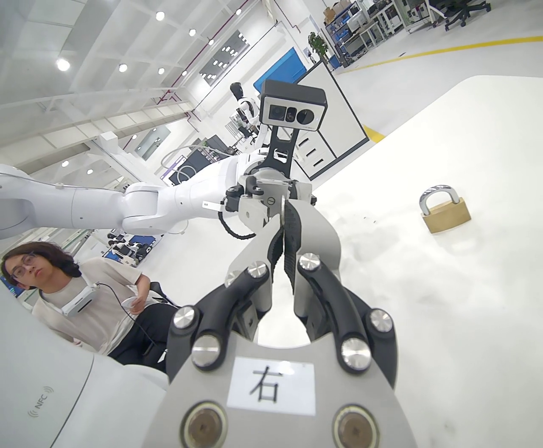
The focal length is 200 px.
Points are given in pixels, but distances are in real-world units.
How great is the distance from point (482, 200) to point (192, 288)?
9.089 feet

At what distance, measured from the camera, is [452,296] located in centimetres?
18.2

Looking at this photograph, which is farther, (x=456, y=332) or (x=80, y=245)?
(x=80, y=245)

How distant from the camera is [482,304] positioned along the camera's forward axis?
16.1 centimetres

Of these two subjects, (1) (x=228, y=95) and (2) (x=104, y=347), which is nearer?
(2) (x=104, y=347)

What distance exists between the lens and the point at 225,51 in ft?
16.89

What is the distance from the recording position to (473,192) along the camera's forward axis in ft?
0.77

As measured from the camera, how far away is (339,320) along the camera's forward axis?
0.07 m

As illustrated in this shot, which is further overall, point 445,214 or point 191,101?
point 191,101

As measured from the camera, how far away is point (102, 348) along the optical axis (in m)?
1.01

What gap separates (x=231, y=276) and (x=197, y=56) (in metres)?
6.82

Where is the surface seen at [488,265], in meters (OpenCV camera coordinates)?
(0.200, 0.051, 0.177)

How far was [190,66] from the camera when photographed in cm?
523.1

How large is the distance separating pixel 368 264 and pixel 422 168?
0.18 m

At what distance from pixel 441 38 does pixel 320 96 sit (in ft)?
12.99

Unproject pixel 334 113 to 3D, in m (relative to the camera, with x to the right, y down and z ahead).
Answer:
(0.556, -0.889, 1.840)

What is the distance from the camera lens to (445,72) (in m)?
1.91
